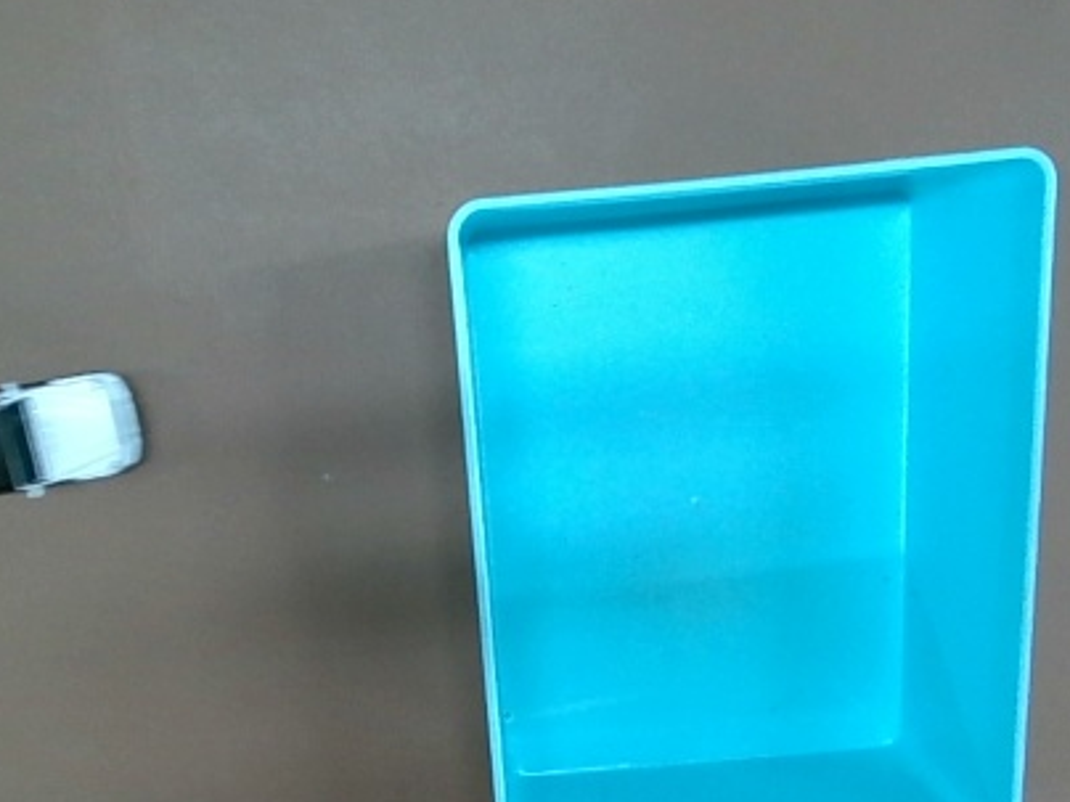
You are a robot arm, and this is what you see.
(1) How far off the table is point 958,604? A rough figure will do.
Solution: It's 2 inches up.
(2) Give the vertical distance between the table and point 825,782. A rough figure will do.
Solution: Its height is 1 inch.
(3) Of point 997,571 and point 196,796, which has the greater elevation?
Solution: It's point 997,571.
